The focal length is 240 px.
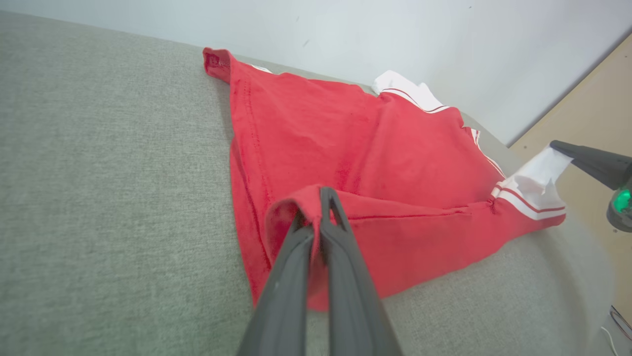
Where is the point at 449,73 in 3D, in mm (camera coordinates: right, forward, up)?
(402, 710, 347)

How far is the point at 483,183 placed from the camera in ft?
1.084

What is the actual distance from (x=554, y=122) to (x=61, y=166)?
59.46 inches

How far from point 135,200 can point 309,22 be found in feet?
1.622

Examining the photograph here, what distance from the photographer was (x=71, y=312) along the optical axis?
0.310ft

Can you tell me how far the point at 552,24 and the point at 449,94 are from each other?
0.377 m

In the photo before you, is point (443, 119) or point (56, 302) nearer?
point (56, 302)

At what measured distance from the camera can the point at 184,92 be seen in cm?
20.9

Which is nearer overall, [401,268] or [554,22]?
[401,268]

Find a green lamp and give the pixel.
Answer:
[621,200]

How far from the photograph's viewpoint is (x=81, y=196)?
0.398ft

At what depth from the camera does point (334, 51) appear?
21.26 inches

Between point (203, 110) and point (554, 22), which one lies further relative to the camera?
point (554, 22)

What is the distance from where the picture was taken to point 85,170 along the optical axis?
0.131 m

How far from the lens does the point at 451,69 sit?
0.701 metres

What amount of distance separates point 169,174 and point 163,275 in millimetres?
64

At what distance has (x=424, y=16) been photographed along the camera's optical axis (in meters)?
0.554

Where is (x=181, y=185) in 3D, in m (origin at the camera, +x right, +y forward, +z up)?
(-0.085, 0.148, 0.002)
